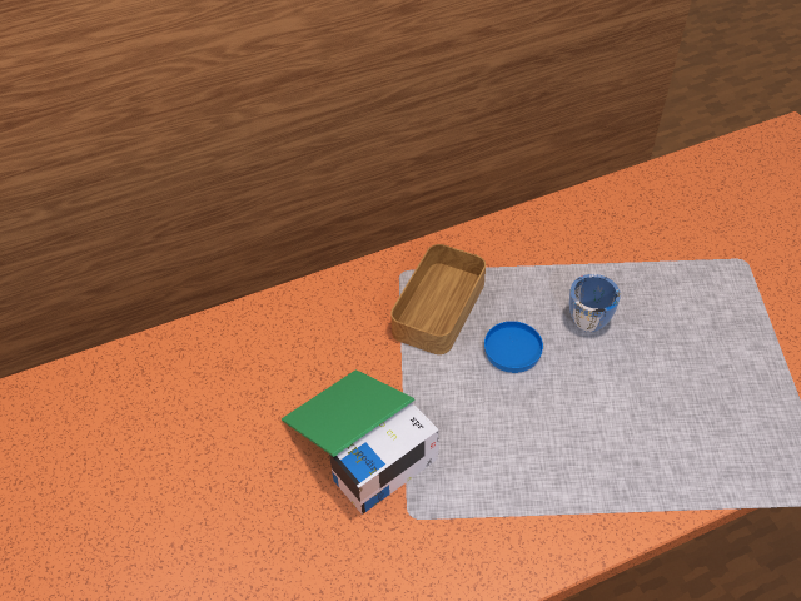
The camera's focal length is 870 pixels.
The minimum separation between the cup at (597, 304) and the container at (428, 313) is 0.110 m.
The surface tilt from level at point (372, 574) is 0 deg.
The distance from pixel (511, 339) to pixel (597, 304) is 0.120 m.
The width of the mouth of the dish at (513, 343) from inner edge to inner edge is 0.068 m.
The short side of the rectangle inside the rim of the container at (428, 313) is 0.075 m.
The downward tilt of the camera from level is 50 deg.
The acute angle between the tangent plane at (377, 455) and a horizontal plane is 0 deg.
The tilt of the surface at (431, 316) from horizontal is 0 deg.
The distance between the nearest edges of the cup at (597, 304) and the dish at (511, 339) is 0.047 m.
